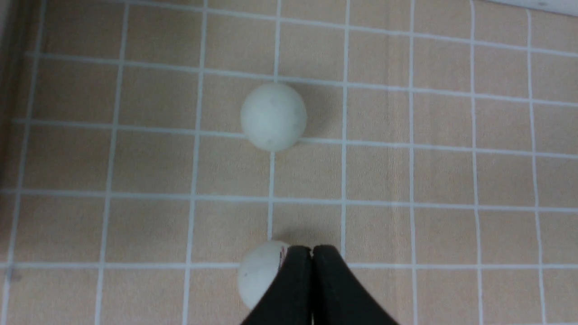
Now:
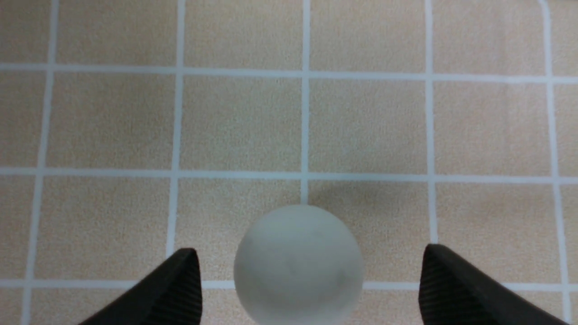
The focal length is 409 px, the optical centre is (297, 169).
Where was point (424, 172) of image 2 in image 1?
[341, 82]
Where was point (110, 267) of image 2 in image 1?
[163, 122]
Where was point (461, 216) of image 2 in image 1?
[360, 107]
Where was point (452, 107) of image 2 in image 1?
[357, 48]
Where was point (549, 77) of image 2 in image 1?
[410, 36]
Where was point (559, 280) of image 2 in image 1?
[409, 143]
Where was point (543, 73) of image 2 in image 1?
[408, 34]
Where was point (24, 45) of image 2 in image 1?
out of view
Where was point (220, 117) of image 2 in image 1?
[227, 43]
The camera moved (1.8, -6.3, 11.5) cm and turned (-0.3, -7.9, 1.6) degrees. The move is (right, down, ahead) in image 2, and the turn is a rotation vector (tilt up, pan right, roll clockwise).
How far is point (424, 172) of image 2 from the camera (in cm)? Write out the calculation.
Match in image 1: (341, 82)
Lens distortion: small
With the camera's turn undone = (341, 82) rotated by (0.3, 7.9, -1.6) degrees = (397, 76)
Parallax in y = 76 − 172 = -96 px
Pixels from centre = 76 − 169 = -93 px
Depth = (focal length × move down − pixels from centre × move ahead) / parallax = (409 × (-6.3) − (-93) × 11.5) / (-96) = (-2576.7 − (-1069.5)) / (-96) = -1507.2 / (-96) = 15.7 cm
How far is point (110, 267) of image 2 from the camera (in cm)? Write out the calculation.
Match in image 1: (163, 122)
Lens distortion: small
With the camera's turn undone = (163, 122) rotated by (0.3, 7.9, -1.6) degrees = (222, 124)
Parallax in y = 124 − 267 = -143 px
Pixels from centre = 124 − 169 = -45 px
Depth = (focal length × move down − pixels from centre × move ahead) / parallax = (409 × (-6.3) − (-45) × 11.5) / (-143) = (-2576.7 − (-517.5)) / (-143) = -2059.2 / (-143) = 14.4 cm
